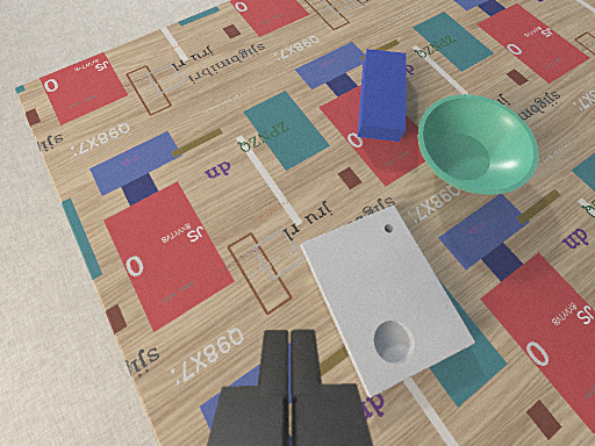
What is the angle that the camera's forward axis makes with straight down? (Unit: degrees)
20

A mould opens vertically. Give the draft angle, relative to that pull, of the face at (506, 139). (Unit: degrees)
45

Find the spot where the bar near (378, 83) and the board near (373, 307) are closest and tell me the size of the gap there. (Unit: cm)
6.0

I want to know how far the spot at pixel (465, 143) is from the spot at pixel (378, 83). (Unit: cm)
8.3

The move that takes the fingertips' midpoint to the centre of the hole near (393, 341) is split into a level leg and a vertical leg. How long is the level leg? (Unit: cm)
6.1

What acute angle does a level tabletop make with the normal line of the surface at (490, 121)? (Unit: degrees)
43

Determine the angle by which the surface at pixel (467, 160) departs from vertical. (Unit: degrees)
90

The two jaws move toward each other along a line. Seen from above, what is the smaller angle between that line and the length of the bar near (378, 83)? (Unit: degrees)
81

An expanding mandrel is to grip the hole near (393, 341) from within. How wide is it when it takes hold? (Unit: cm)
2.4

